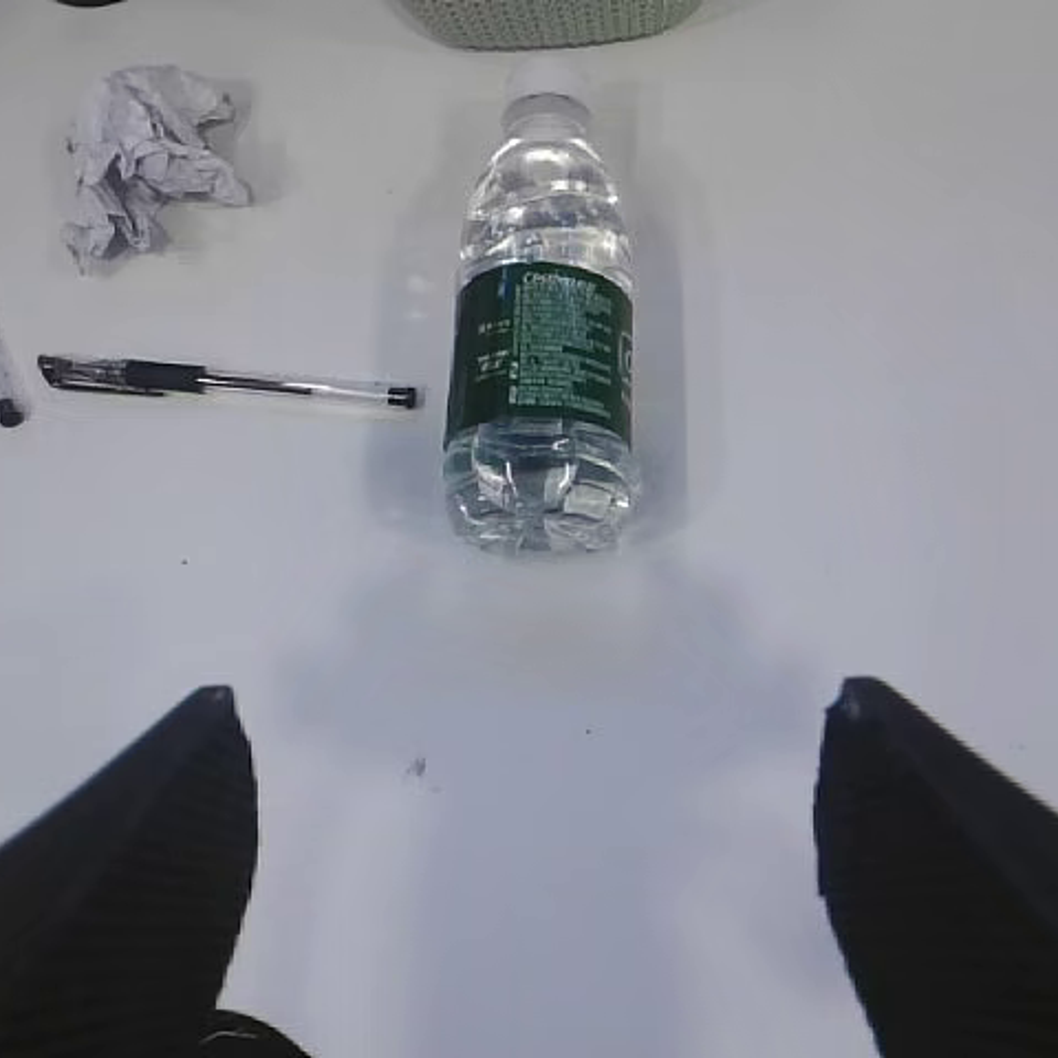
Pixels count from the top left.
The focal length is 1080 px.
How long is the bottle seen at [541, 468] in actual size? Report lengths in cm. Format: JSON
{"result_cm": 17.6}
